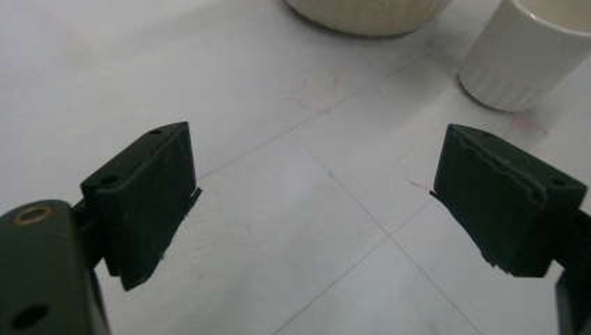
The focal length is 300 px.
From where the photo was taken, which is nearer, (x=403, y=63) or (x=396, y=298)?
(x=396, y=298)

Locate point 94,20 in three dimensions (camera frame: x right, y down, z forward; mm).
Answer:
(-169, -124, 252)

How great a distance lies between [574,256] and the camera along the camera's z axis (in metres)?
0.063

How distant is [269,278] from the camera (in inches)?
5.97

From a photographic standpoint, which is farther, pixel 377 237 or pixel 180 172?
pixel 377 237

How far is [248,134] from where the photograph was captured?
200 mm

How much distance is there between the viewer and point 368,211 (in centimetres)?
17.7

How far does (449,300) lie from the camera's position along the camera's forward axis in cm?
15.3

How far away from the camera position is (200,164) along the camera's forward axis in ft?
0.606

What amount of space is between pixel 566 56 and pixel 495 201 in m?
0.174

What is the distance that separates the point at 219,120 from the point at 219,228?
0.077 m

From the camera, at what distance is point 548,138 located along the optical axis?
0.722 ft

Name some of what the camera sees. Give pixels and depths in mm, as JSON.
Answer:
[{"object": "cup", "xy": [520, 52], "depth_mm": 189}]

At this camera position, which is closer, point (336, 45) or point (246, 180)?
point (246, 180)

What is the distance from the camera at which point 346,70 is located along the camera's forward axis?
9.59 inches

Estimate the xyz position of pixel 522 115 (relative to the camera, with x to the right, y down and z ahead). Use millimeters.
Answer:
(175, -41, 232)

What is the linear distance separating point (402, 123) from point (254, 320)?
0.527ft

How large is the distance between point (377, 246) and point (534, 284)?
8.6 centimetres
